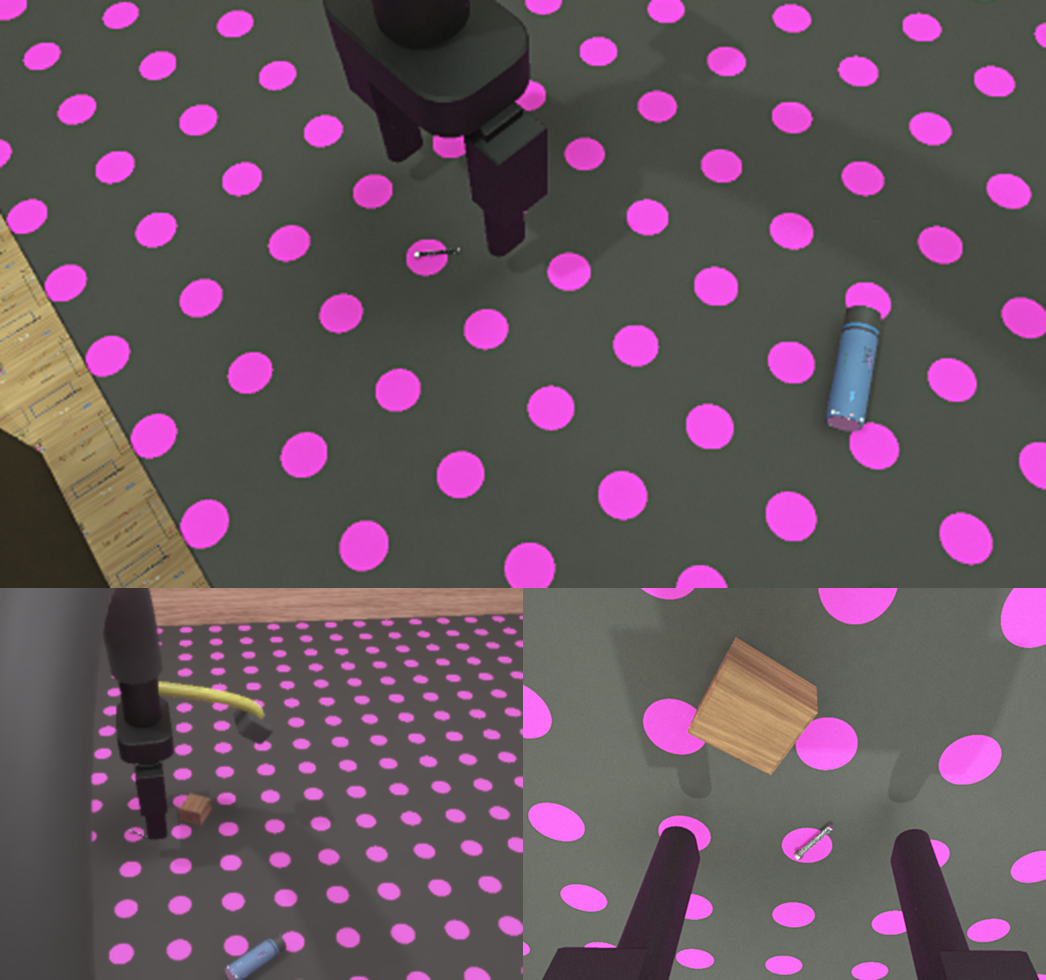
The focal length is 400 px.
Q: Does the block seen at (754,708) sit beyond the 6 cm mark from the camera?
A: yes
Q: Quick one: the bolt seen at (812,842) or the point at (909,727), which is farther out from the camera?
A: bolt seen at (812,842)
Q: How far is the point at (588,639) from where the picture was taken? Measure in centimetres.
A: 13.4
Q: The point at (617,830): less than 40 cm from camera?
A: yes
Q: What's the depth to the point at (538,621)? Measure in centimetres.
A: 13.1
